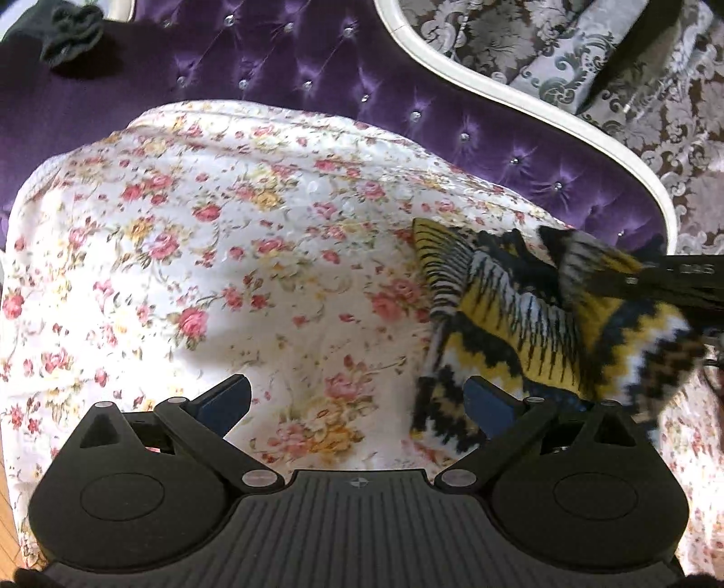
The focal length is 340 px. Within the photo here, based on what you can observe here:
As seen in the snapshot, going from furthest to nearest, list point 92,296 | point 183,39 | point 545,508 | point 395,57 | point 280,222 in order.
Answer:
point 395,57 → point 183,39 → point 280,222 → point 92,296 → point 545,508

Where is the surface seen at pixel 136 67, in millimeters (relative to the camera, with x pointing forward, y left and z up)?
(301, 305, 324)

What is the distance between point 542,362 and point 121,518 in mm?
250

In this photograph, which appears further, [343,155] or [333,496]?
[343,155]

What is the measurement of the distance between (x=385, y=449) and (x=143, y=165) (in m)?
0.33

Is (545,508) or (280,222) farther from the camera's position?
(280,222)

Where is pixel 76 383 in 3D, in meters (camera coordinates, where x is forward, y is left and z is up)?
(0.167, 0.195, -0.055)

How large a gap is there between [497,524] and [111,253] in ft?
0.90

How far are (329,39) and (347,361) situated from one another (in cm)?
50.2

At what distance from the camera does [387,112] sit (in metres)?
0.49

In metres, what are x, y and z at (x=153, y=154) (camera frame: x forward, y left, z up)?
(0.283, 0.216, 0.157)

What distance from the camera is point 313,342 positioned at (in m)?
0.21

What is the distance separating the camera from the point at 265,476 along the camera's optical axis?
0.06 meters

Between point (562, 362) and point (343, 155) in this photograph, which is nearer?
point (562, 362)

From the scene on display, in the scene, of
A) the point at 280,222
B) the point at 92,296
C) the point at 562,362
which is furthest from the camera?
the point at 280,222

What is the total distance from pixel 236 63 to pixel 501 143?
45.5cm

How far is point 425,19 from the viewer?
1.344 ft

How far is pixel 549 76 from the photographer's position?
1.318 feet

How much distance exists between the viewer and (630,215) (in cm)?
47.8

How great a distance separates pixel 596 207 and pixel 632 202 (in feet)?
0.30

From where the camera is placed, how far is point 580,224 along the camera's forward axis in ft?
1.69

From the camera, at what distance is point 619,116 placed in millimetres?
370

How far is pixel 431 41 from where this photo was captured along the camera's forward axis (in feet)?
1.44
